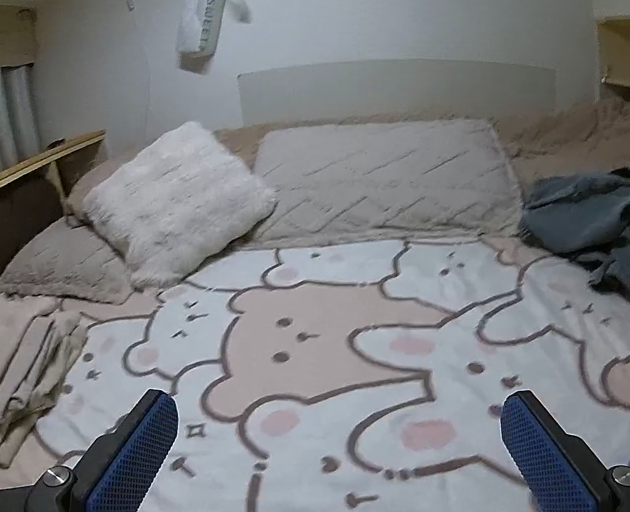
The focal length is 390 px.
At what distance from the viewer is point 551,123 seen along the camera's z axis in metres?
1.131

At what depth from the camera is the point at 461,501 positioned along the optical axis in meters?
0.292

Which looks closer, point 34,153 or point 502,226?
point 502,226

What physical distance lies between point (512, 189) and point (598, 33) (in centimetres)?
99.1

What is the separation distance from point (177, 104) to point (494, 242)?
1.134 metres

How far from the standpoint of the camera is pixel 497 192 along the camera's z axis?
84.2cm

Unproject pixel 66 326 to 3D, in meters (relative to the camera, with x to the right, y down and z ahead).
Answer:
(-0.448, 0.117, 0.576)

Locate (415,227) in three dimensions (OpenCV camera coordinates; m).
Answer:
(0.224, -0.065, 0.839)

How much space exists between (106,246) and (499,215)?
0.920m

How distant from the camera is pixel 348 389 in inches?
18.33

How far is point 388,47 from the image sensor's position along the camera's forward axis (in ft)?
3.791

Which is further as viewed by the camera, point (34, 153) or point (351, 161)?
point (34, 153)

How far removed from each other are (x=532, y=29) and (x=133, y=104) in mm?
1502

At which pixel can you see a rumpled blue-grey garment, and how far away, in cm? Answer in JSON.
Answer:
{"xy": [625, 235], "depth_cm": 51.8}

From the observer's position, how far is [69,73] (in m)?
1.166

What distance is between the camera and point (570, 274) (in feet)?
2.005

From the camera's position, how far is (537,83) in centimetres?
117.0

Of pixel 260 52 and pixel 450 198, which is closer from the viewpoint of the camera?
pixel 450 198
